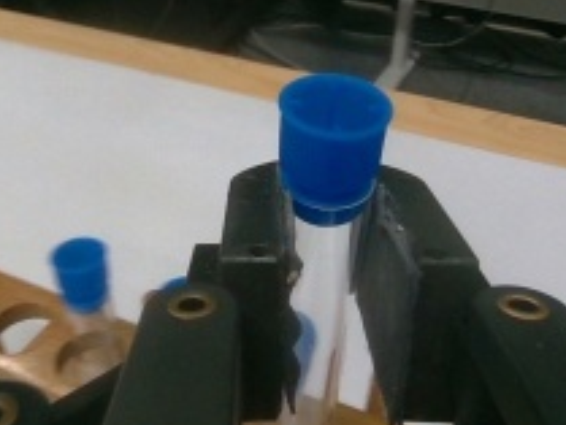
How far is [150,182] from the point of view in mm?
402

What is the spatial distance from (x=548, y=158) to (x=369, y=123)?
44.5cm

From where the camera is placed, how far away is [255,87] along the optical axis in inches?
21.45

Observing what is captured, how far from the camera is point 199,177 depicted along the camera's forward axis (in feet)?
1.334

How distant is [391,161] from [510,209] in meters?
0.088

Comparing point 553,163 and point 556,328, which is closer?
point 556,328

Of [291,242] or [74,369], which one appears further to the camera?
[74,369]

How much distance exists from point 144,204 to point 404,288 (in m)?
0.324

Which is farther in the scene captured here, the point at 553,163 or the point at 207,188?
the point at 553,163

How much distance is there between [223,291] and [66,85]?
485 mm

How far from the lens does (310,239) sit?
80 millimetres

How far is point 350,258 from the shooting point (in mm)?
86

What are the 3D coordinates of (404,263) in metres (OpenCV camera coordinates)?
(0.016, 0.007, 0.077)

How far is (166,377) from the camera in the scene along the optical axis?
5.9cm

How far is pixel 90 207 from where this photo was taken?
0.381 metres

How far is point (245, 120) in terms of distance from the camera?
18.32 inches

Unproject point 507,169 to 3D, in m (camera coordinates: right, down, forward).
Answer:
(0.159, -0.031, 0.421)

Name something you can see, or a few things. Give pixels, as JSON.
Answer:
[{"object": "clear tube", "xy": [318, 334]}]
